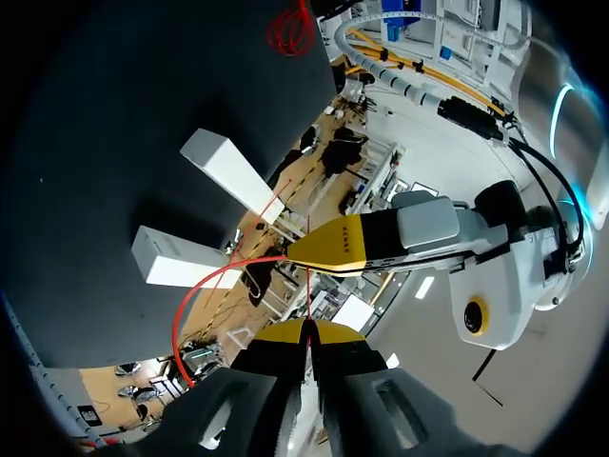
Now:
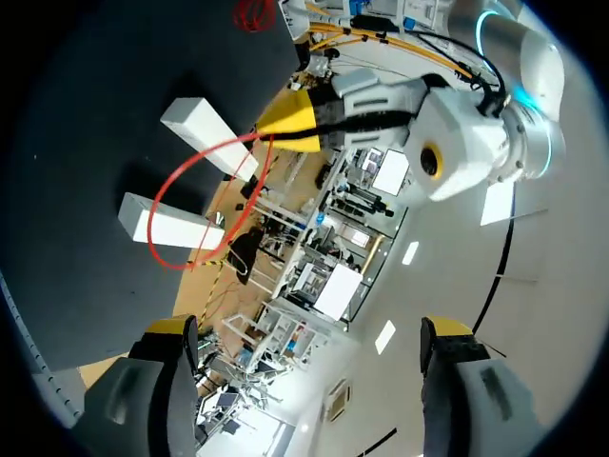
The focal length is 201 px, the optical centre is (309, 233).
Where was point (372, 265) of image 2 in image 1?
[385, 293]
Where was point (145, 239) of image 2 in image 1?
[158, 282]
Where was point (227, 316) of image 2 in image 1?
[233, 328]
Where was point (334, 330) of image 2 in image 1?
hidden
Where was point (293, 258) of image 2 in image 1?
[308, 284]
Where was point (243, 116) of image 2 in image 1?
[272, 150]
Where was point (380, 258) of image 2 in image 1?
[393, 288]
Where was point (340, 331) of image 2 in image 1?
hidden
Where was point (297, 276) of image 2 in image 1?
[309, 302]
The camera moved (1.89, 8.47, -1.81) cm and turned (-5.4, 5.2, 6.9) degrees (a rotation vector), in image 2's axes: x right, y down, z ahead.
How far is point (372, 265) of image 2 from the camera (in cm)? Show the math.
In image 1: (385, 293)
Lens distortion: too large to triangulate
Depth by eye: about 580.9 cm
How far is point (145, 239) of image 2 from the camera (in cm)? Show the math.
In image 1: (158, 282)
Lens distortion: too large to triangulate
Depth by eye: about 28.0 cm
